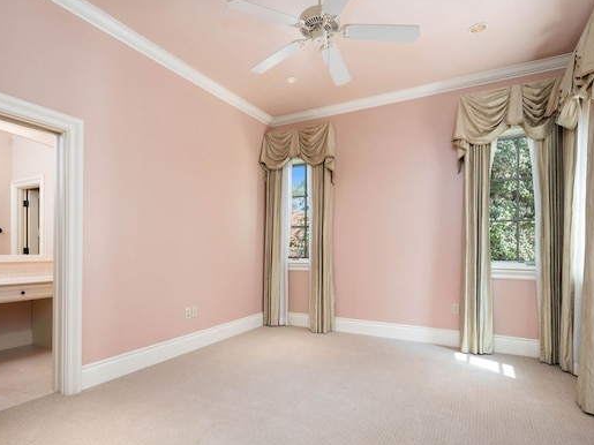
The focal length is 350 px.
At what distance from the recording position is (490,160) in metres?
3.69

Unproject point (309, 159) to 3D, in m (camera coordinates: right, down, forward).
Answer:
(0.16, -0.80, 4.56)

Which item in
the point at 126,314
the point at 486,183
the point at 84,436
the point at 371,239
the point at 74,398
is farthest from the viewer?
the point at 371,239

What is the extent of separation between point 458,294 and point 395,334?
85cm

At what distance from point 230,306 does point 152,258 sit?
130cm

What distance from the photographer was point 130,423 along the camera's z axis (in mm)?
2086

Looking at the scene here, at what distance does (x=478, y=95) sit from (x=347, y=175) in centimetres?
162

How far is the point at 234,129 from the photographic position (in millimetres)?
4384

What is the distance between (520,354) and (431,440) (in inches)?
86.0

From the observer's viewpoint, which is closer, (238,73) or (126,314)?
(126,314)

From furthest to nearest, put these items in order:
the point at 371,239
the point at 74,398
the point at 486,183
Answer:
the point at 371,239
the point at 486,183
the point at 74,398

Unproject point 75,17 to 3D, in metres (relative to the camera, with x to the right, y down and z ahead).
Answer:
(-1.64, -1.51, 2.62)

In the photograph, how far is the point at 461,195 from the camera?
389cm

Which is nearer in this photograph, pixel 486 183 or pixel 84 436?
pixel 84 436

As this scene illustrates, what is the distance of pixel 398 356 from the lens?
3485mm

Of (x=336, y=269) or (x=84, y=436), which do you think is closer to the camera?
(x=84, y=436)

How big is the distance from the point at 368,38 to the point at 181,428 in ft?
8.84

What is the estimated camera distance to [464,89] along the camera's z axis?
396 centimetres

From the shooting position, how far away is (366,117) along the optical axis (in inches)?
176

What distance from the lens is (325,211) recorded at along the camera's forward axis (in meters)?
4.49

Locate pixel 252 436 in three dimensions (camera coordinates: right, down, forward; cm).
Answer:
(-26, 123, 198)

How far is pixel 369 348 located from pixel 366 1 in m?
3.14

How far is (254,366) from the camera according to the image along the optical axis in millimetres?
3161
